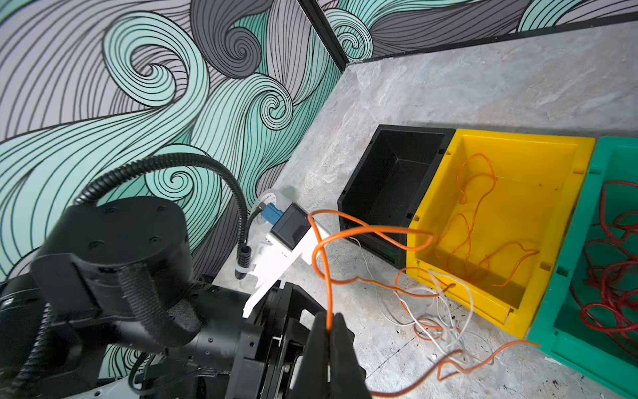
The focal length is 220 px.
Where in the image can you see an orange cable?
[330,300]

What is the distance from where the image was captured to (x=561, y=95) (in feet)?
1.011

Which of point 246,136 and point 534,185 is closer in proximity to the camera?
point 534,185

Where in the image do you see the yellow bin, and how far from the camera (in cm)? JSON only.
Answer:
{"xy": [517, 143], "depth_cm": 24.1}

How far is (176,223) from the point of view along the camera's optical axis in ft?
0.495

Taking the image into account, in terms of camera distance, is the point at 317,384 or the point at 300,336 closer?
the point at 317,384

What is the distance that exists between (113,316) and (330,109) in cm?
58.2

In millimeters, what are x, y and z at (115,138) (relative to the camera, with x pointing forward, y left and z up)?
(443, 422, 107)

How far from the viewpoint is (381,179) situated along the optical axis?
1.301 feet

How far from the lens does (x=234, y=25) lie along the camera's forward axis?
1.704 ft

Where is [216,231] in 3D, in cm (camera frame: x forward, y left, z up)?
(62.1, 31.0, -9.2)

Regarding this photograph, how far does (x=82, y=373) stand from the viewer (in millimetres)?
150

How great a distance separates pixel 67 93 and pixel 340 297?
56.9 centimetres

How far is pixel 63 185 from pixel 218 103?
32.2 cm

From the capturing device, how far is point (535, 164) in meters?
0.250

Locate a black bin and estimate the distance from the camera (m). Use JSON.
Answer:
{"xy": [410, 130], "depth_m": 0.329}

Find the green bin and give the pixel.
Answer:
(609, 148)

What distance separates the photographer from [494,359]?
0.764ft

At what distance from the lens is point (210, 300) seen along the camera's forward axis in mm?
186

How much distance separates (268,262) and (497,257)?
0.859 ft

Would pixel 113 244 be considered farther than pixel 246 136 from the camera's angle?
No
